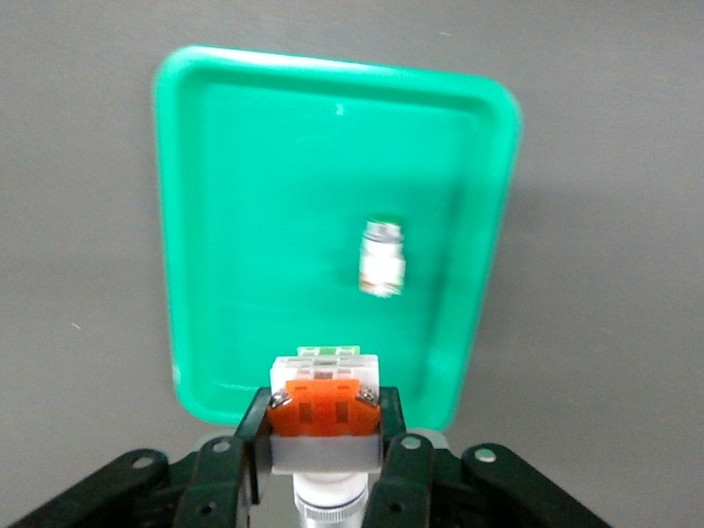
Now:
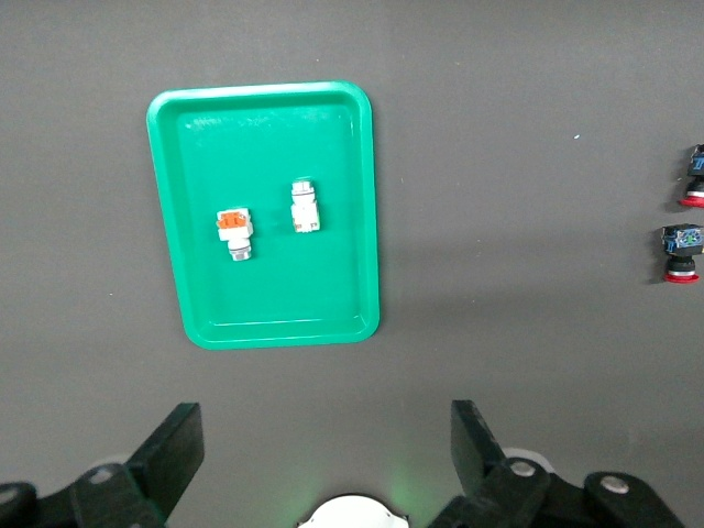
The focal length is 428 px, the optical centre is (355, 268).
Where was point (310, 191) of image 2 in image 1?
[395, 239]
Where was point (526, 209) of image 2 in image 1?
[687, 300]
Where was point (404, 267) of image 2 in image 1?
[497, 350]
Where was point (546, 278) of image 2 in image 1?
[681, 390]
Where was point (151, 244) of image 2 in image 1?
[142, 269]
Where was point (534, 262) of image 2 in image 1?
[672, 368]
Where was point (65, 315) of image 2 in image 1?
[7, 343]
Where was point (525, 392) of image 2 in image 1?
[607, 512]
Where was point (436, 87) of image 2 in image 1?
[617, 107]
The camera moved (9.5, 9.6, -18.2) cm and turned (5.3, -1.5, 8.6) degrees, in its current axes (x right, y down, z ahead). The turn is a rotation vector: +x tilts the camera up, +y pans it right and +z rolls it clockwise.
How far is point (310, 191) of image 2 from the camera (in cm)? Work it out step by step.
In image 1: (395, 239)
Lens distortion: small
Corrected for the turn = (395, 239) rotated by (-5.3, 1.5, -8.6) degrees = (404, 272)
Shift in x = 404 − 310 = 94 px
Pixels from centre = 404 − 355 = 49 px
Depth = (focal length × move right − pixels from centre × move ahead) / shift = (428 × 9.5 − 49 × (-18.2)) / 94 = (4066 − (-891.8)) / 94 = 4957.8 / 94 = 52.7 cm
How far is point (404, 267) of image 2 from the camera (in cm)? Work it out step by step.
In image 1: (497, 350)
Lens distortion: small
Corrected for the turn = (497, 350) rotated by (-5.3, 1.5, -8.6) degrees = (527, 369)
Shift in x = 527 − 404 = 123 px
Pixels from centre = 527 − 355 = 172 px
Depth = (focal length × move right − pixels from centre × move ahead) / shift = (428 × 9.5 − 172 × (-18.2)) / 123 = (4066 − (-3130.4)) / 123 = 7196.4 / 123 = 58.5 cm
